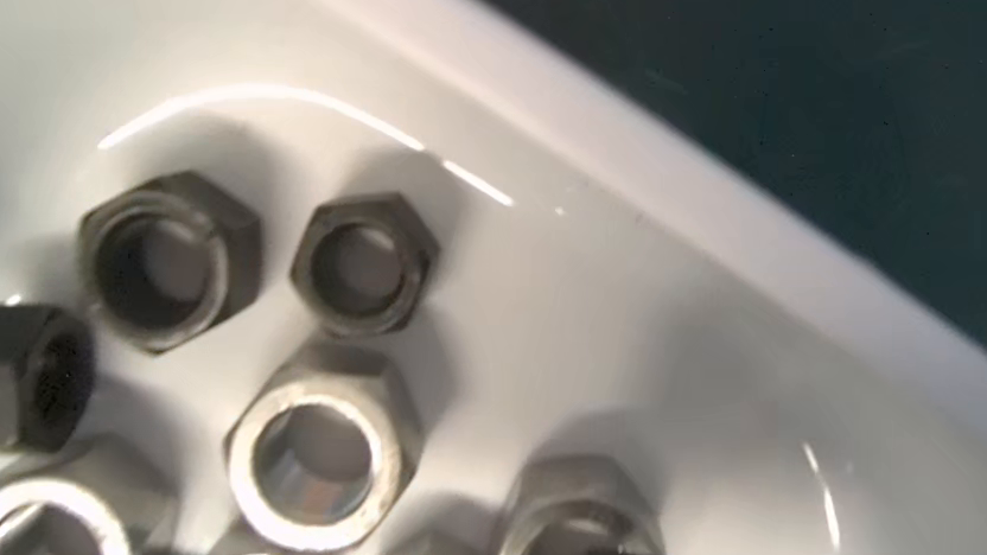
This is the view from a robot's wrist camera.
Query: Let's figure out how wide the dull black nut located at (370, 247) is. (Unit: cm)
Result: 1.8 cm
